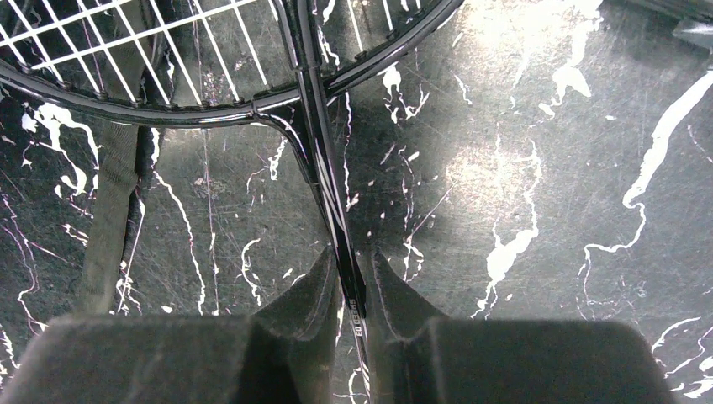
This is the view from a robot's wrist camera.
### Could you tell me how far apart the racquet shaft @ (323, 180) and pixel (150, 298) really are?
12.8cm

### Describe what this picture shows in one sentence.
A black racquet with pale strings lies on a dark, marble-patterned surface with white veins, with the dark fingers of a gripper at the bottom of the view and a dark strap on the left.

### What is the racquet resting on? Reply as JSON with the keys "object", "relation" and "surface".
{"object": "racquet", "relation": "on", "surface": "dark marble-patterned surface with white veins"}

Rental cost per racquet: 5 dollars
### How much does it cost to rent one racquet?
Renting one racquet costs 5 dollars.

